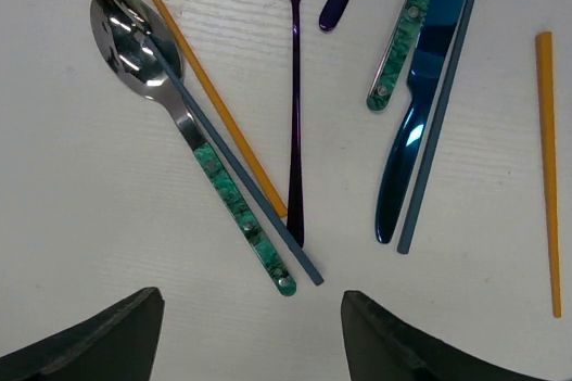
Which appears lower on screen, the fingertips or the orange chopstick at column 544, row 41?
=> the fingertips
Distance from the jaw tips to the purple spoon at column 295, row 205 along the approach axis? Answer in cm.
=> 12 cm
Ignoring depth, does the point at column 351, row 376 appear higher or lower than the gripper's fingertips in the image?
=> lower
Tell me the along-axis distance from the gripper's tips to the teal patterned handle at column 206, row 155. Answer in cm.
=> 13 cm
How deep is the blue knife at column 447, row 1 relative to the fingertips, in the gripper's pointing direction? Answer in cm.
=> 18 cm
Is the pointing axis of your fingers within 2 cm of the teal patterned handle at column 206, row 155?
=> no
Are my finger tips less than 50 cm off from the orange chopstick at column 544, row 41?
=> yes
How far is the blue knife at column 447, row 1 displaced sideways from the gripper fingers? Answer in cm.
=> right 11 cm
